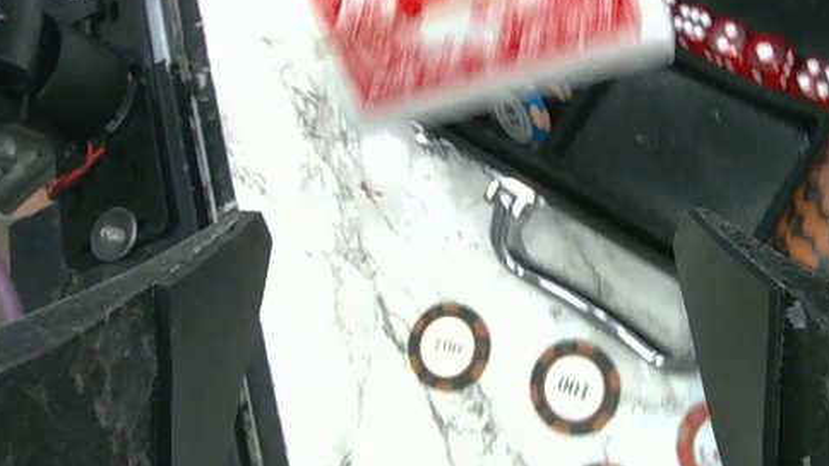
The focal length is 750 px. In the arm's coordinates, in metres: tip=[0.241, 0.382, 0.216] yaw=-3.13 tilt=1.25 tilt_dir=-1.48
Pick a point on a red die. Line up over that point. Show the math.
Red die: pixel (816, 83)
Spot straight below the gripper: (606, 328)
Gap right in the image ≈ 0.097 m
Gap up in the image ≈ 0.094 m
Image right, in the arm's axes = (cos(yaw), sin(yaw)) = (cos(-3.13), sin(-3.13)) = (-1.000, -0.012)
Image up, in the arm's axes = (-sin(yaw), cos(yaw)) = (0.012, -1.000)
Move = gap right × image right + gap up × image up = 0.097 × (-1.000, -0.012) + 0.094 × (0.012, -1.000) = (-0.096, -0.095) m
Goal = tip + move = (0.241, 0.382) + (-0.096, -0.095) = (0.145, 0.287) m
Distance to move = √((-0.096)² + (-0.095)²) = 0.135 m
Lined up before moving (within 0.02 m)? 0.135 ≥ 0.02, so no
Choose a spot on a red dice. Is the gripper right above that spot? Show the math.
Red dice: pixel (725, 36)
Spot straight below the gripper: (606, 328)
Gap right in the image ≈ 0.063 m
Gap up in the image ≈ 0.120 m
Image right, in the arm's axes = (cos(yaw), sin(yaw)) = (cos(-3.13), sin(-3.13)) = (-1.000, -0.012)
Image up, in the arm's axes = (-sin(yaw), cos(yaw)) = (0.012, -1.000)
Move = gap right × image right + gap up × image up = 0.063 × (-1.000, -0.012) + 0.120 × (0.012, -1.000) = (-0.062, -0.121) m
Goal = tip + move = (0.241, 0.382) + (-0.062, -0.121) = (0.179, 0.261) m
Distance to move = √((-0.062)² + (-0.121)²) = 0.136 m
Lined up (within 0.02 m)? 0.136 ≥ 0.02, so no
